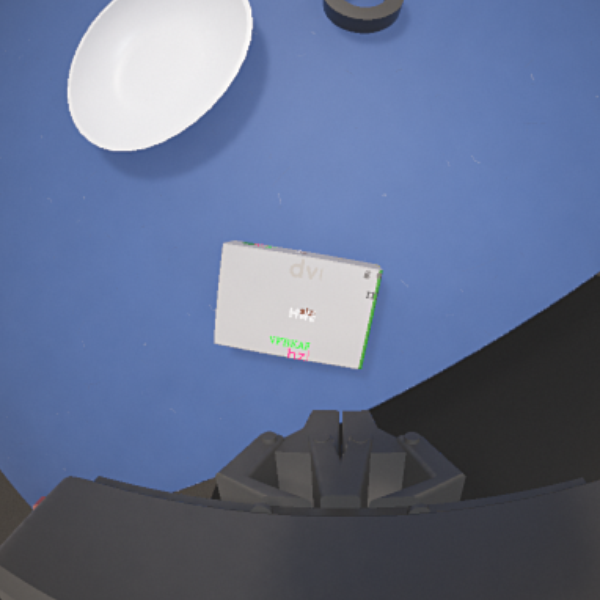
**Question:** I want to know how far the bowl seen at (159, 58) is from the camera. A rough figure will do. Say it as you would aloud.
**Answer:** one hundred sixty-nine millimetres

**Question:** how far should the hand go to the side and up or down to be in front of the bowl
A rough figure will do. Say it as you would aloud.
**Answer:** left one hundred twenty-five millimetres / up two hundred one millimetres

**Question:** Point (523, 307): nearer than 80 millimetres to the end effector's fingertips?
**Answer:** nope

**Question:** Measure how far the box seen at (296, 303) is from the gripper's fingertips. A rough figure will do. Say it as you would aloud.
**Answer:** ninety-five millimetres

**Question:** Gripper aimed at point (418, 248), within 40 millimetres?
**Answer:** nope

